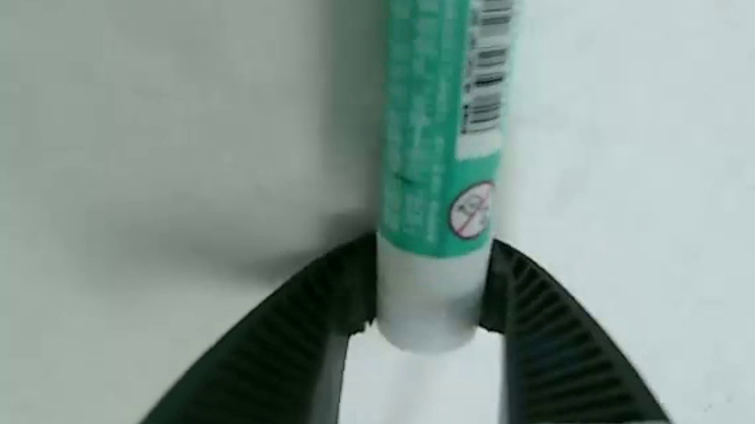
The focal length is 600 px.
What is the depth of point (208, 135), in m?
0.12
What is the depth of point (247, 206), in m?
0.13
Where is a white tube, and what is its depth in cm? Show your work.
Pixel: (432, 110)
Opposite edges: (384, 107), (503, 111)
Size in the image = √((503 − 384)² + (111 − 107)²) = 119 px
Physical size ≈ 2.1 cm
Distance from the camera = focal length × physical size / size in the image = 600 × 2.1 / 119 = 10.6 cm
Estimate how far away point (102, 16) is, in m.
0.11
